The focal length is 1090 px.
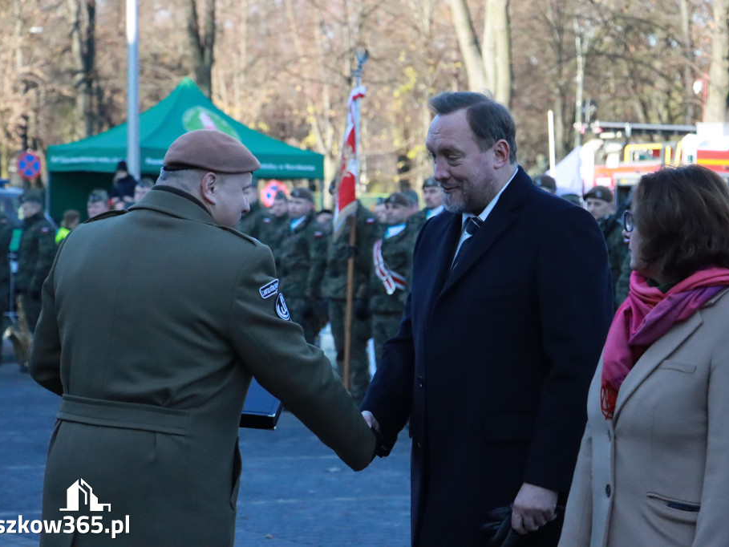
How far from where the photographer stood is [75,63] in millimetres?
29919

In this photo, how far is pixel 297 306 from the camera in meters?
13.3

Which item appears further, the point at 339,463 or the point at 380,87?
the point at 380,87

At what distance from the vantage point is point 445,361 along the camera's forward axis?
3.36m

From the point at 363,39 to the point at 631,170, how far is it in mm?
19270

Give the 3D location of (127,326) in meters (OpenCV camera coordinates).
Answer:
(-0.63, 0.14, 2.89)

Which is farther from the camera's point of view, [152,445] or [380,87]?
[380,87]

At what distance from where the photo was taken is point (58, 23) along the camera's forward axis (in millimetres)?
43558

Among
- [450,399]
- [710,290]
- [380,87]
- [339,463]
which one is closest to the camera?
[710,290]

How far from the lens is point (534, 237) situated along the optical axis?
332 cm

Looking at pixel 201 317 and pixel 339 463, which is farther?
pixel 339 463

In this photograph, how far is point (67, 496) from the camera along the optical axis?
2943mm

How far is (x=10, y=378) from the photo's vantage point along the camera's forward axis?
42.8 feet

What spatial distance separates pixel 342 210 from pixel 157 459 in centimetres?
875

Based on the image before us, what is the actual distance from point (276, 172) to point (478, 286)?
1596 centimetres

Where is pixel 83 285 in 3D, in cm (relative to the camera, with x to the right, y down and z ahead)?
(-76, 3, 296)

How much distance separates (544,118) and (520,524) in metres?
40.1

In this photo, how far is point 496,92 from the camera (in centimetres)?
1845

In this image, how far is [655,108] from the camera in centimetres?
3785

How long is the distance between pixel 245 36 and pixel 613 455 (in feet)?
153

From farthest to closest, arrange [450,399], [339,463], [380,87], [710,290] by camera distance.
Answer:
[380,87] > [339,463] > [450,399] > [710,290]

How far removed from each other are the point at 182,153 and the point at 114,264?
38 cm

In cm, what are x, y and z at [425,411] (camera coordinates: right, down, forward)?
(19, 43, 343)
